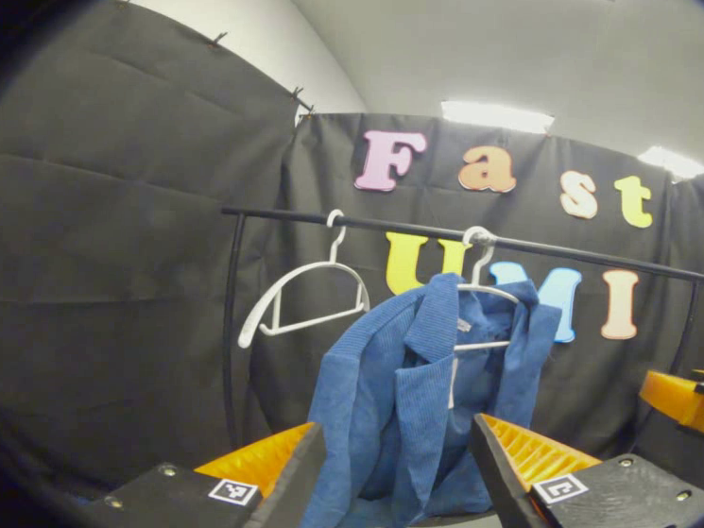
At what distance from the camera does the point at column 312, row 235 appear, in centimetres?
about 123.6 centimetres

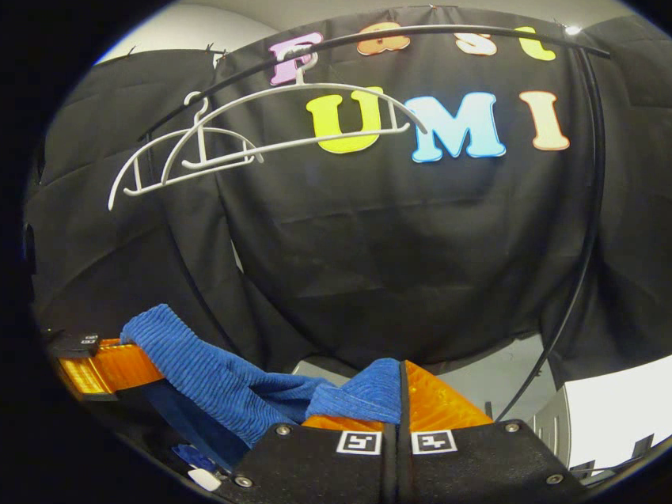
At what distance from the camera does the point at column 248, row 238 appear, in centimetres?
about 115.0 centimetres

